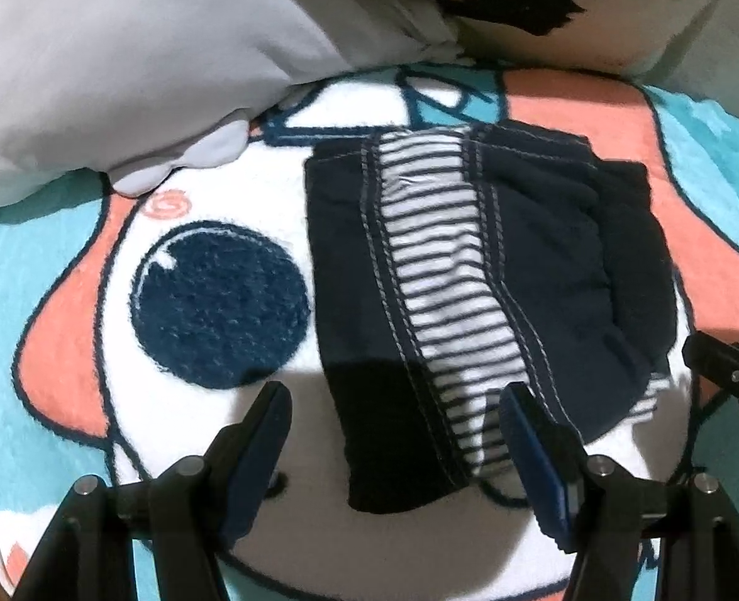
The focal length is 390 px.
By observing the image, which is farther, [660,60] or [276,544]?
[660,60]

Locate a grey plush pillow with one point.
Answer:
(85, 52)

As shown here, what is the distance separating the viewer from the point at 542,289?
13.4cm

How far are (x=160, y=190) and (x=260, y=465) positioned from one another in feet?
0.630

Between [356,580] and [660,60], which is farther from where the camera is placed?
[660,60]

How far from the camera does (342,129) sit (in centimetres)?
21.0

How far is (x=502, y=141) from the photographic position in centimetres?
14.2

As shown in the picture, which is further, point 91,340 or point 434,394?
point 91,340

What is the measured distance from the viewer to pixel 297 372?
0.550 ft

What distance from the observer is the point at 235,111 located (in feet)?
0.648

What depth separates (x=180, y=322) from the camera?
0.178m

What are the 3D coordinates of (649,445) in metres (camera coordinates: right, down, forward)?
(0.135, 0.074, 0.143)

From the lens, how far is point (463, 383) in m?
0.131

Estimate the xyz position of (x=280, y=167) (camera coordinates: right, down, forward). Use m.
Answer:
(-0.051, -0.074, 0.205)

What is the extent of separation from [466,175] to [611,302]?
0.079 meters

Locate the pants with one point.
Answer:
(481, 272)

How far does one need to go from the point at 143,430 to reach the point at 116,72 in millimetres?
172

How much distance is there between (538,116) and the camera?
0.683 feet

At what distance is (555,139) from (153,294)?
211 millimetres

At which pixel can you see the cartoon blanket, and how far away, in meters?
[211, 190], 0.204 meters
